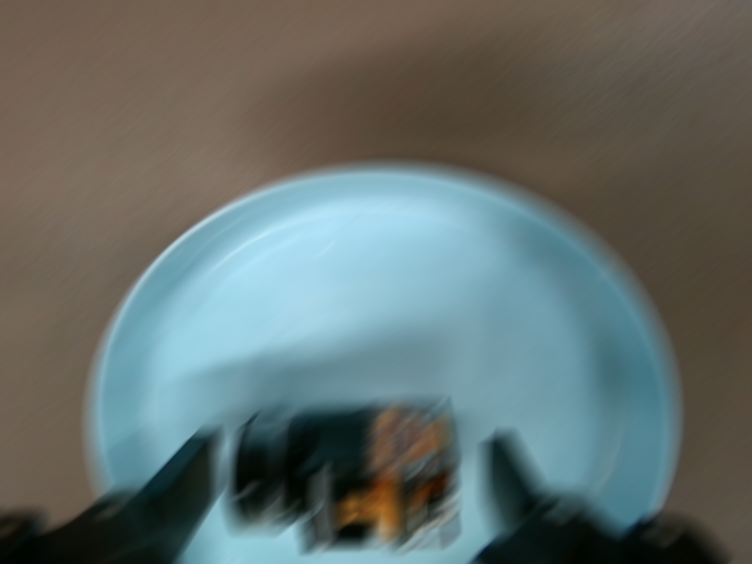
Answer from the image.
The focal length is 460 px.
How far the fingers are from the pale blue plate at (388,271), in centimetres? 7.2
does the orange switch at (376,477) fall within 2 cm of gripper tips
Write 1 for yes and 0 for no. 0
